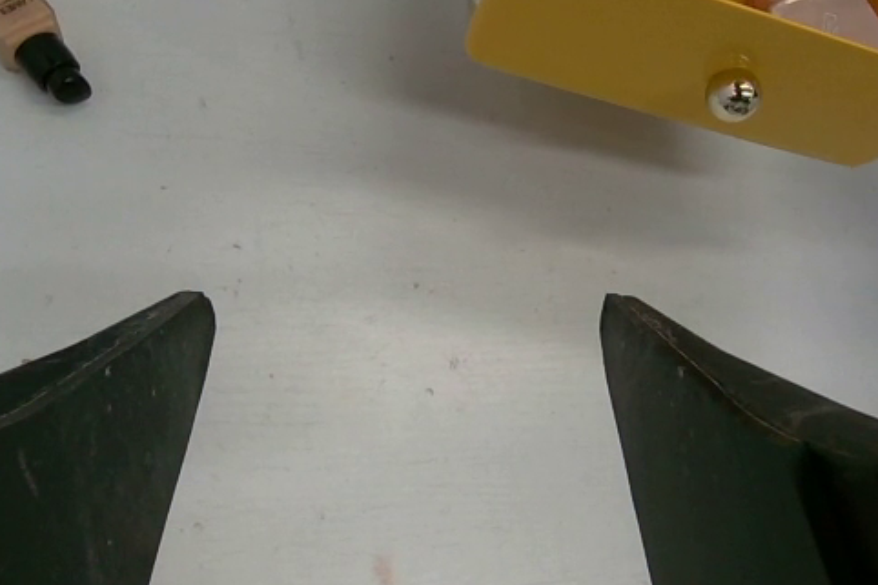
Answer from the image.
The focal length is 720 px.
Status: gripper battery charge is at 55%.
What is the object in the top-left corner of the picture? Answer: A small tan tube or bottle with a black cap
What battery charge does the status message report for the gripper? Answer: 55%
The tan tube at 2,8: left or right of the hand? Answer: Left.
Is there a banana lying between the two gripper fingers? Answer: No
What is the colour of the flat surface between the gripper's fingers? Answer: White or light grey
